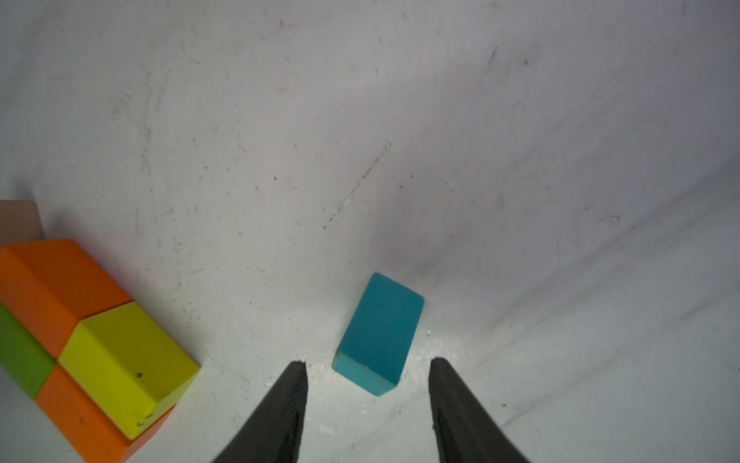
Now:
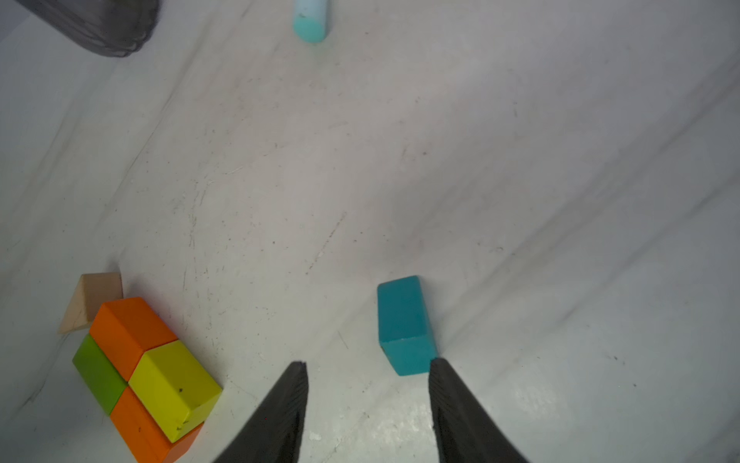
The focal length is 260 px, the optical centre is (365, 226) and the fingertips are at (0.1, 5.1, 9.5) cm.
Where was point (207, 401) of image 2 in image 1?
[178, 386]
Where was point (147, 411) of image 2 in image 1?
[91, 398]
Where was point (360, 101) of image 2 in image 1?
out of view
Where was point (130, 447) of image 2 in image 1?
[70, 441]
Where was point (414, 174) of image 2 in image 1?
[504, 95]
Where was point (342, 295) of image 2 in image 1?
[375, 262]
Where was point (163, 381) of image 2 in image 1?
[112, 363]
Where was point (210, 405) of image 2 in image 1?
[182, 388]
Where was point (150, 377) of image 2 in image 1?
[92, 356]
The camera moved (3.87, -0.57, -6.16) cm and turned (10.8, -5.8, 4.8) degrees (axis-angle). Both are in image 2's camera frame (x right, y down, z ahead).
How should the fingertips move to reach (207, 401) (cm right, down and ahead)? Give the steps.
In image 1: (178, 386)
Lens distortion: small
Without the rotation = (178, 386) rotated by (-10.8, 5.8, -4.8) degrees = (208, 465)
Disparity in y = 465 − 401 = 64 px
Pixels from centre = 465 − 226 = 239 px
Depth = (focal length × move down − pixels from centre × move ahead) ÷ disparity = (260 × (-0.57) − 239 × (-6.16)) ÷ 64 = (-148.2 − (-1472.24)) ÷ 64 = 1324.04 ÷ 64 = 20.7 cm
Right of the camera ≈ -12.7 cm
Down from the camera ≈ 13.1 cm
Offset = (right, down, depth) − fingertips = (-12.7, 13.1, 20.7) − (0.1, 5.1, 9.5) = (-12.8, 8.0, 11.2) cm
Between the fingers? no
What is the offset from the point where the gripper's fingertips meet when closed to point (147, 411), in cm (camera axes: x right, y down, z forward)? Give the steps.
In image 1: (91, 398)
Lens distortion: small
Without the rotation = (91, 398) rotated by (-10.8, 5.8, -4.8) degrees = (122, 480)
Disparity in y = 480 − 411 = 69 px
Pixels from centre = 480 − 226 = 254 px
Depth = (focal length × move down − pixels from centre × move ahead) ÷ disparity = (260 × (-0.57) − 254 × (-6.16)) ÷ 69 = (-148.2 − (-1564.64)) ÷ 69 = 1416.44 ÷ 69 = 20.5 cm
Right of the camera ≈ -17.3 cm
Down from the camera ≈ 13.8 cm
Offset = (right, down, depth) − fingertips = (-17.3, 13.8, 20.5) − (0.1, 5.1, 9.5) = (-17.4, 8.7, 11.0) cm
Between the fingers? no
